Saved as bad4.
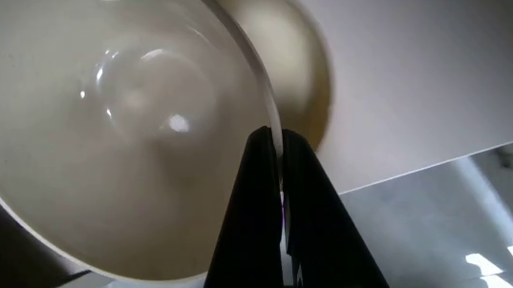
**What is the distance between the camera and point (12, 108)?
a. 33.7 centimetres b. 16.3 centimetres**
b

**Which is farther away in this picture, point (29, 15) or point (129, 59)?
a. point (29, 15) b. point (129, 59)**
b

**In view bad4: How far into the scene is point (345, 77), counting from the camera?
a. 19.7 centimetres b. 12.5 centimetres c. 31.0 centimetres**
a

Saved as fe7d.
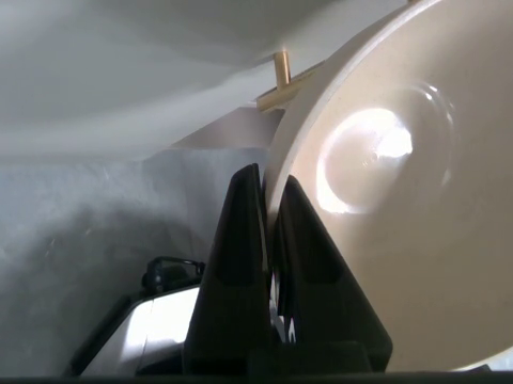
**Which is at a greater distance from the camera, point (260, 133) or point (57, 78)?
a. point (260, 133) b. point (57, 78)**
a

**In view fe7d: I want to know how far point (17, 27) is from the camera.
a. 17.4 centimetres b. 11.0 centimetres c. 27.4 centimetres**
b

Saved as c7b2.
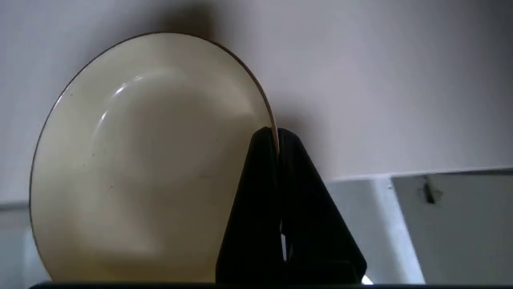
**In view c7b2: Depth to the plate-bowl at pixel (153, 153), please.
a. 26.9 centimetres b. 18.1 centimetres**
b

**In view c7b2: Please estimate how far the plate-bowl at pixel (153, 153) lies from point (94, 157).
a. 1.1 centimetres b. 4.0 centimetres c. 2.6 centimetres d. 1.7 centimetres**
b

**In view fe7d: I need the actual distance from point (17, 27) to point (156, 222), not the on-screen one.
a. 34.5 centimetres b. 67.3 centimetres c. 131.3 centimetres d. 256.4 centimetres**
b

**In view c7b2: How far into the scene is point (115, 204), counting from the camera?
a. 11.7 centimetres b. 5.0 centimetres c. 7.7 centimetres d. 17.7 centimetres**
d

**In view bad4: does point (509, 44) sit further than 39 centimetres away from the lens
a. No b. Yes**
a

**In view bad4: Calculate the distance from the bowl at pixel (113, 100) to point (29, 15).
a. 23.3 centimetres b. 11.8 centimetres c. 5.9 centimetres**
c

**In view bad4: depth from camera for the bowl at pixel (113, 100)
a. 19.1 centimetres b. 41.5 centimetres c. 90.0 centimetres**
a

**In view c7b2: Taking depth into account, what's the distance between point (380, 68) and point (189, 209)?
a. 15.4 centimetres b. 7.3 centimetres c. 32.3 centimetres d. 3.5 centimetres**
a

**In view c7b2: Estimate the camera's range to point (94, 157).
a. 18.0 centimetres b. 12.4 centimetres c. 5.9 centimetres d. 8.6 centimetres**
a

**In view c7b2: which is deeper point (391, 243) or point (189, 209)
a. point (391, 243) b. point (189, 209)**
a

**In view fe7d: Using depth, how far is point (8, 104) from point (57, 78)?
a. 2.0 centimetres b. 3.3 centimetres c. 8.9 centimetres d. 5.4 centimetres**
d

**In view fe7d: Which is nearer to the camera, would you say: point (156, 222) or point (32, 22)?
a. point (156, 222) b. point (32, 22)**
b

